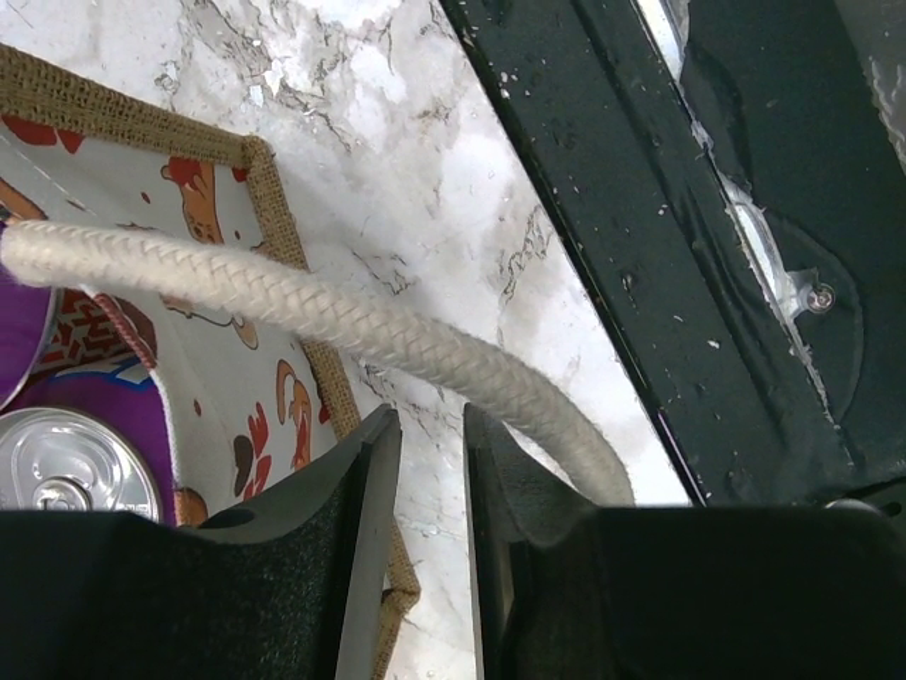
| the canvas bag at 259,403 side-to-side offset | 5.4 centimetres to the left. |
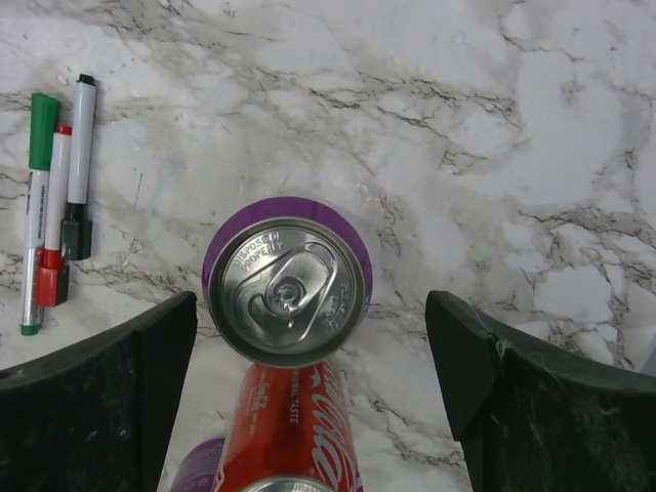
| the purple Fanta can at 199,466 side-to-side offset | 7.2 centimetres to the left. |
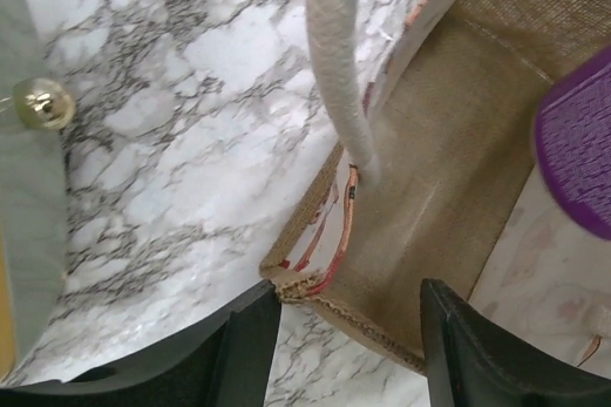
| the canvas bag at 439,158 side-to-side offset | 5.4 centimetres to the right. |
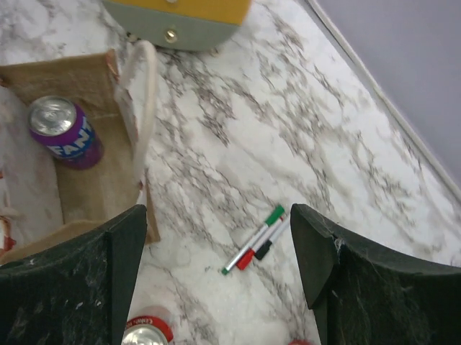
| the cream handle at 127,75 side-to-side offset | 10.6 centimetres to the left. |
